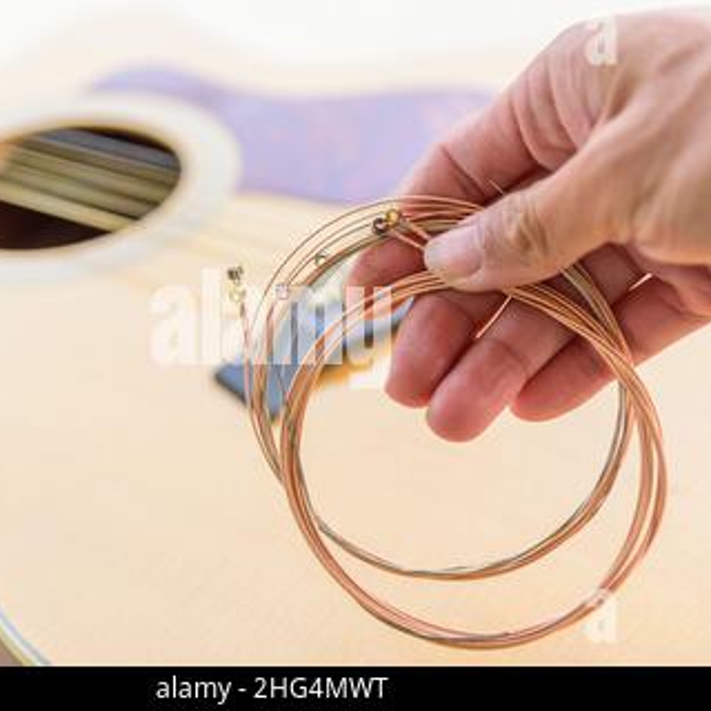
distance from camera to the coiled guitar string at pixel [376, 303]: 45.1 cm
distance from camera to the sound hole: 62.2 cm
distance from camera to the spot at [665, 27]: 39.0 cm
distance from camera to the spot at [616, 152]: 38.0 cm
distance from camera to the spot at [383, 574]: 45.4 cm
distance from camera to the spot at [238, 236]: 56.1 cm
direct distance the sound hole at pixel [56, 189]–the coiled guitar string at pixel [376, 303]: 21.1 cm
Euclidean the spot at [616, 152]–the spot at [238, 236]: 20.4 cm
